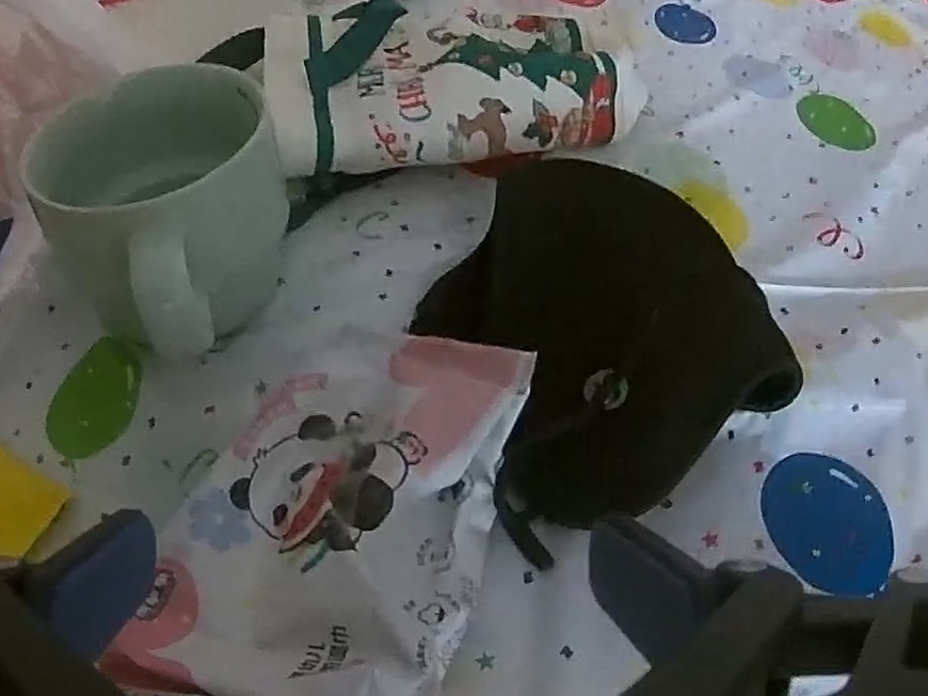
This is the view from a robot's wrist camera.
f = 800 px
Q: Would you say the hard green mug is wider than 50 mm?
A: Yes
